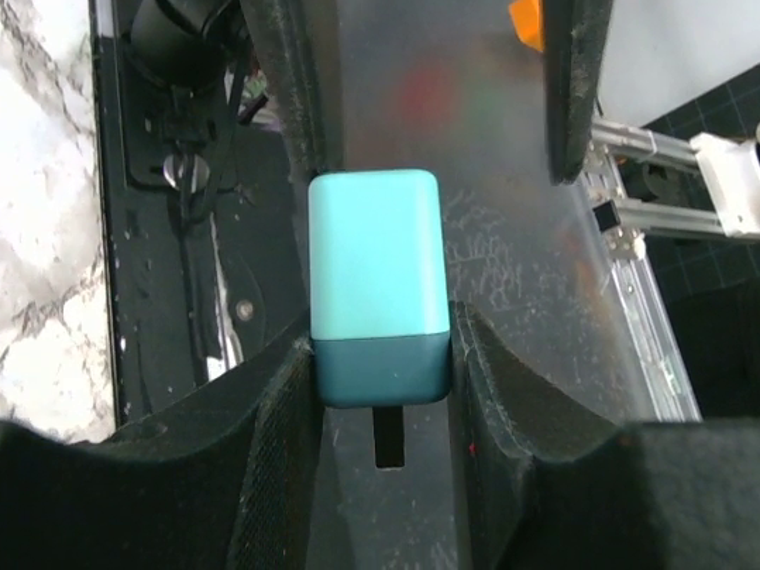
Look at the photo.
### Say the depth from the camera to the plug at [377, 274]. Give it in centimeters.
approx. 12 cm

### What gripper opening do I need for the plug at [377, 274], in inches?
approx. 1 in

